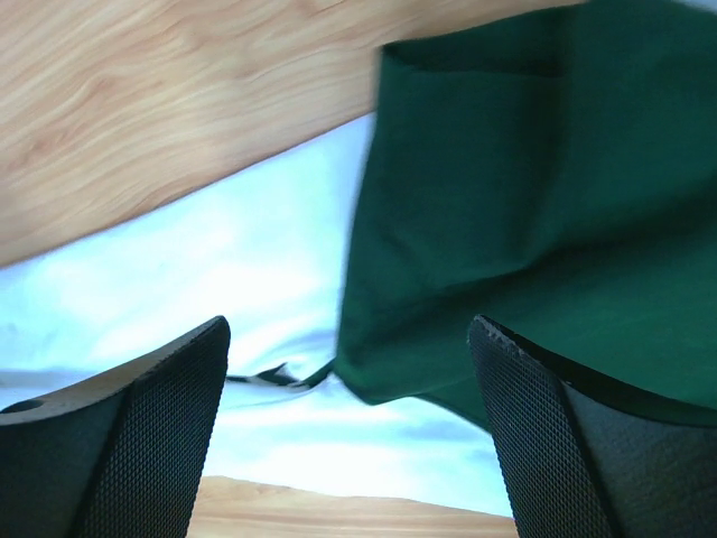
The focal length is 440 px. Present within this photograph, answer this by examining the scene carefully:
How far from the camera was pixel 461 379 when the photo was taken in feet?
0.653

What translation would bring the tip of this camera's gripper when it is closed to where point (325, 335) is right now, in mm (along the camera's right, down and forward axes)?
(-14, 17, 85)

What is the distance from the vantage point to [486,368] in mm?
134

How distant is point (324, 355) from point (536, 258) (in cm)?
11.9

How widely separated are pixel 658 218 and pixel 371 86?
0.116 metres

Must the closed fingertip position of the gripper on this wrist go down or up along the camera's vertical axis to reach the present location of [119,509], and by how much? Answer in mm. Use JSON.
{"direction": "down", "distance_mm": 25}

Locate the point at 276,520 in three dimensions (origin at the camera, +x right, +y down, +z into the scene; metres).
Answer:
(-0.064, 0.209, 0.354)

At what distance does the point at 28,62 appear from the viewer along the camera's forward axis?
21.5cm

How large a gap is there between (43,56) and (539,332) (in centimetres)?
26.4

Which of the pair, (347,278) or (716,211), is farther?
(347,278)

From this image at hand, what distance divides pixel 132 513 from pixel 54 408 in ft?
0.094

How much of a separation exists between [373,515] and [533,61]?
305 millimetres

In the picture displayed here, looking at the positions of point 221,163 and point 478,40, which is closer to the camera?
point 478,40

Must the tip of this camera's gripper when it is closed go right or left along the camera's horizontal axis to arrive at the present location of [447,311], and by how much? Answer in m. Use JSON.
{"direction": "right", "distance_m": 0.042}

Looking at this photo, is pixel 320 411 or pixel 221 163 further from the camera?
pixel 320 411

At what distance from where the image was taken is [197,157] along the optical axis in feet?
0.703

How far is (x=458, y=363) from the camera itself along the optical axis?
190 mm

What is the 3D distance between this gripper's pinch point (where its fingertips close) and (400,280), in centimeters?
5.0

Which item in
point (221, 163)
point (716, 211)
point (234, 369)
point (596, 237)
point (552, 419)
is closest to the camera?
point (552, 419)

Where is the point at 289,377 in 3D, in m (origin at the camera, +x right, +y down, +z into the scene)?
(-0.039, 0.067, 0.265)

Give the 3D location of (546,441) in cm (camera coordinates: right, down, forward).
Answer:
(4.2, 3.8, 9.3)

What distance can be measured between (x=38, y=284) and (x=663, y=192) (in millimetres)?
342

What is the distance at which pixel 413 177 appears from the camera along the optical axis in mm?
169

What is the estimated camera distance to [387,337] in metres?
0.201

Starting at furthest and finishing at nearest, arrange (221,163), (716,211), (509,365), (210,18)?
(221,163) → (210,18) → (716,211) → (509,365)

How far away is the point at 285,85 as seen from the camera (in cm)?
18.6

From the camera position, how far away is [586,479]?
77 millimetres
